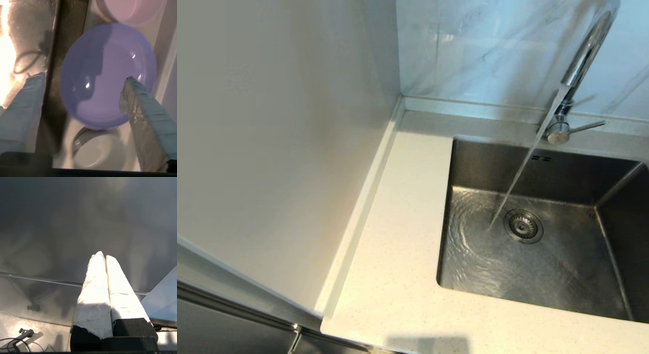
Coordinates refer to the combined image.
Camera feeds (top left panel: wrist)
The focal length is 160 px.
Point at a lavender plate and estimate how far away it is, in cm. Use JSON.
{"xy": [108, 73], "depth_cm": 32.9}
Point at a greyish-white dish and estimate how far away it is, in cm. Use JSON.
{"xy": [98, 152], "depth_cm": 37.3}
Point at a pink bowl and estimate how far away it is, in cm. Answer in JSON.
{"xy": [130, 9], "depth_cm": 31.2}
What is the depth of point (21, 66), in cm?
51.0
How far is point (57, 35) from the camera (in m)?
0.469
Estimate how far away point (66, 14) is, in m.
0.409
